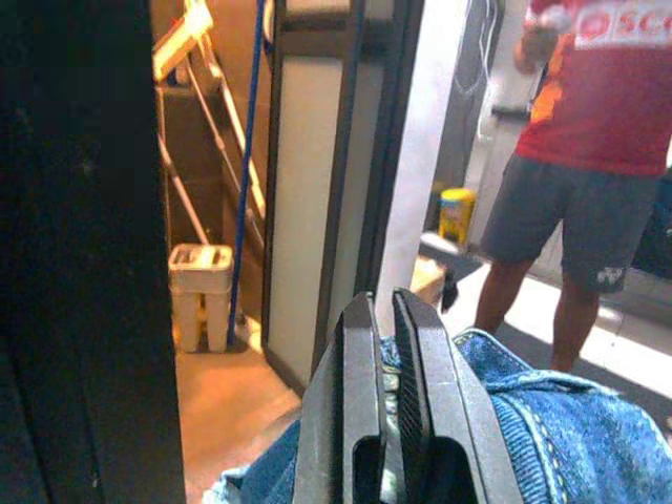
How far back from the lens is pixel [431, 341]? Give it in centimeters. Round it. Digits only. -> 9
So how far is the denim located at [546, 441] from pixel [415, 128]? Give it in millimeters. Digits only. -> 973
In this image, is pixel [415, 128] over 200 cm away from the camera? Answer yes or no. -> No
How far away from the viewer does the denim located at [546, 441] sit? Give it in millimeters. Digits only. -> 98
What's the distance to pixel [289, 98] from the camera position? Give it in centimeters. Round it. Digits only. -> 98
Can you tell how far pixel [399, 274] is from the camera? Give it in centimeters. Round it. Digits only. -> 117
